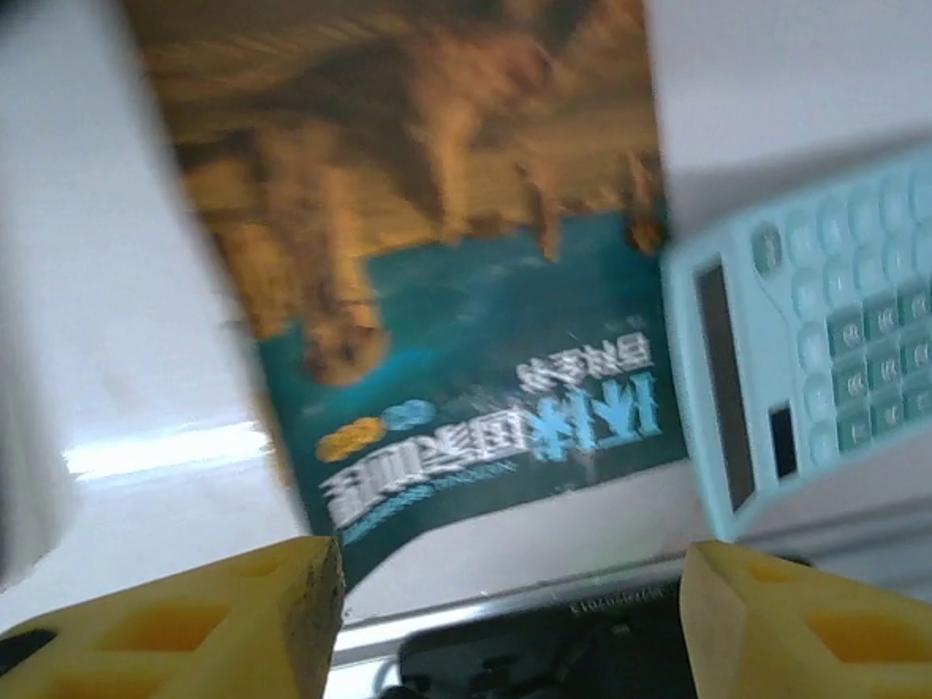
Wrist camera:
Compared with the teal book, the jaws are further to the right in the image.
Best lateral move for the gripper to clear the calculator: left.
